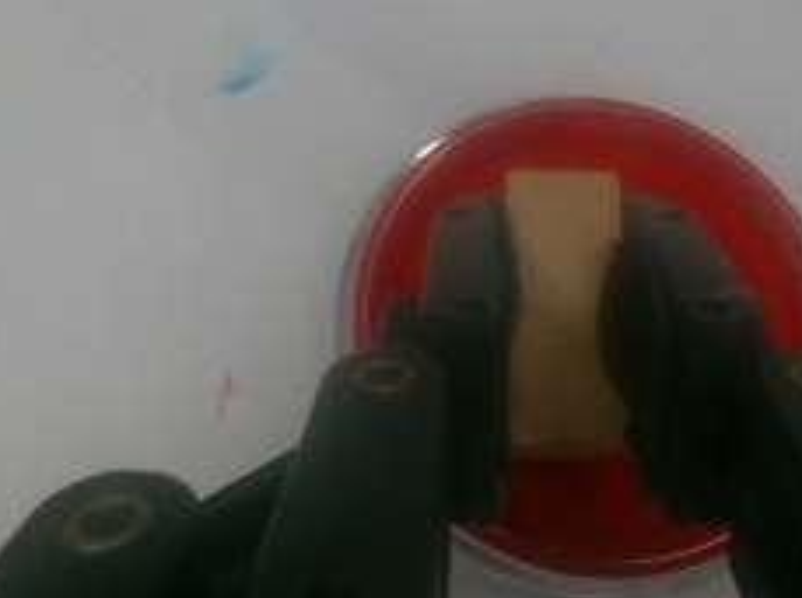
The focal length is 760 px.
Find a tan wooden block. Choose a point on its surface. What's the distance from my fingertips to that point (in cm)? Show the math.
Where the fingertips would meet: pixel (555, 296), depth: about 11.2 cm
Tan wooden block: pixel (562, 305), depth: about 9.8 cm
Forward = object depth - fingertip depth = 9.8 - 11.2 = -1.4 cm
Right of the fingertips: about 0.0 cm
Down from the fingertips: about 0.0 cm
Total distance = sqrt(forward^2 + right^2 + down^2) = sqrt((-1.4)^2 + 0.0^2 + 0.0^2) = 1.4 cm
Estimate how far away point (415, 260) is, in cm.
11.6
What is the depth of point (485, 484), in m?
0.08
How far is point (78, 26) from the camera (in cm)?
14.6
